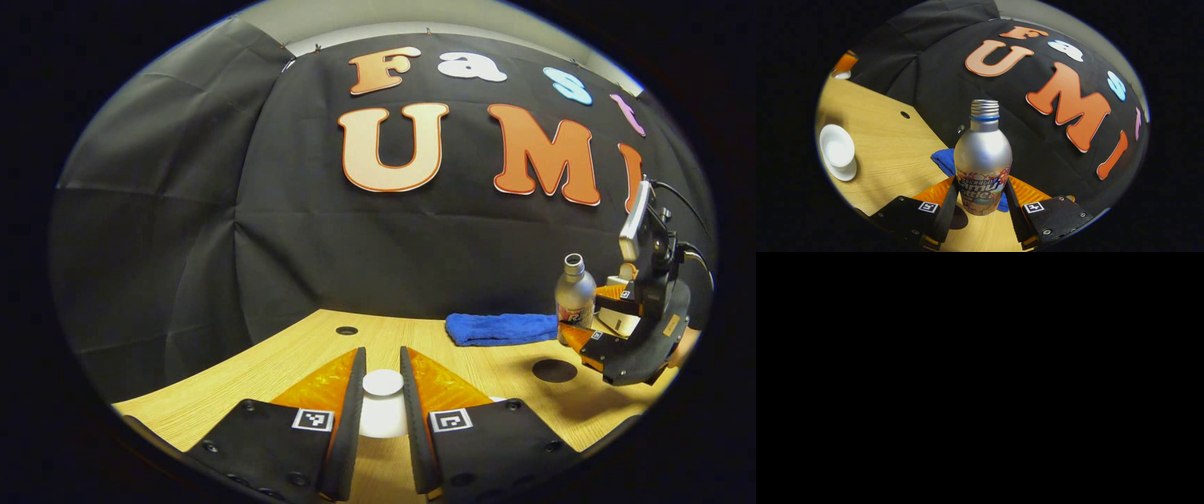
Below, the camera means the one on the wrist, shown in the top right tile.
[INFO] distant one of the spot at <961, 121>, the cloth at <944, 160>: the spot at <961, 121>
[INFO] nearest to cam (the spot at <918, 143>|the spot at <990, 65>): the spot at <918, 143>
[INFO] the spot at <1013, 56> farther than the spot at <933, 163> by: 4.5 in
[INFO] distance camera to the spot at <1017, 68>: 15.9 in
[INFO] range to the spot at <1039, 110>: 14.8 in
